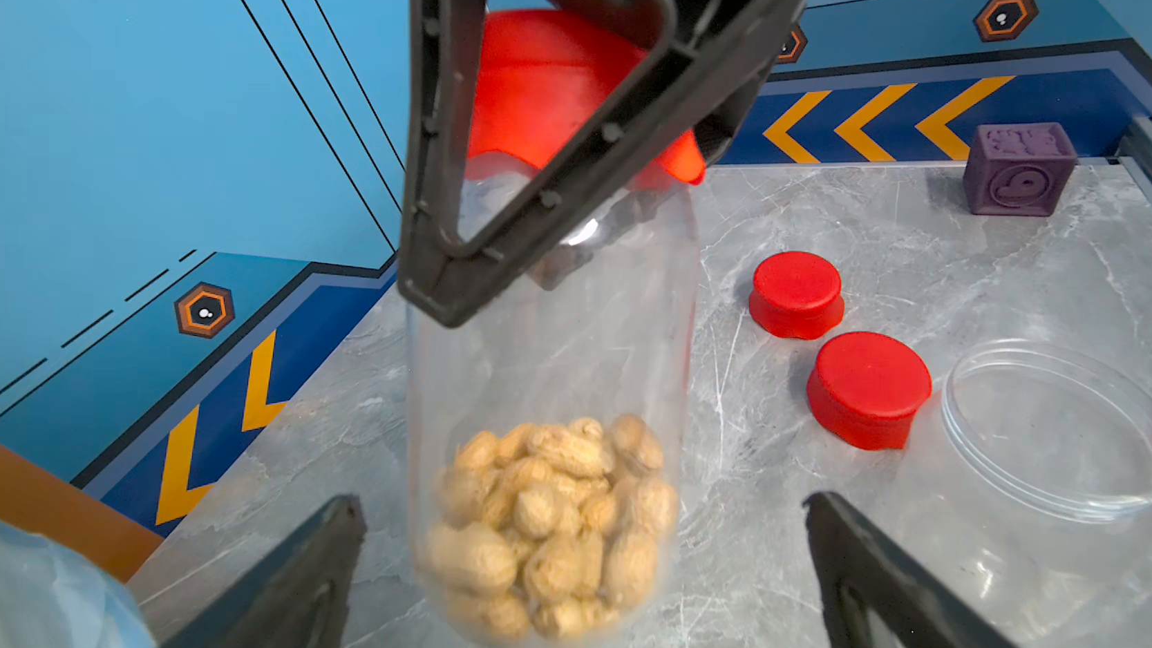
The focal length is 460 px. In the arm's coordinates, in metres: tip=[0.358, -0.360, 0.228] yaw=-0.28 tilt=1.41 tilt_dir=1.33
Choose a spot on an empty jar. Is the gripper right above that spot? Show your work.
Empty jar: at (1059, 430)
Going straight down, the gripper lands at: (616, 575)
Gap right in the picture ≈ 0.153 m
Gap up in the picture ≈ 0.052 m
Picture right, in the arm's axes = (cos(yaw), sin(yaw)) = (cos(-0.28), sin(-0.28)) = (0.961, -0.276)
Picture up, in the arm's axes = (-sin(yaw), cos(yaw)) = (0.276, 0.961)
Move = gap right × picture right + gap up × picture up = 0.153 × (0.961, -0.276) + 0.052 × (0.276, 0.961) = (0.161, 0.008) m
Goal = tip + move = (0.358, -0.360) + (0.161, 0.008) = (0.519, -0.352) m
Length of the move = √(0.161² + 0.008²) = 0.161 m
Lined up (within 0.02 m)? 0.161 ≥ 0.02, so no
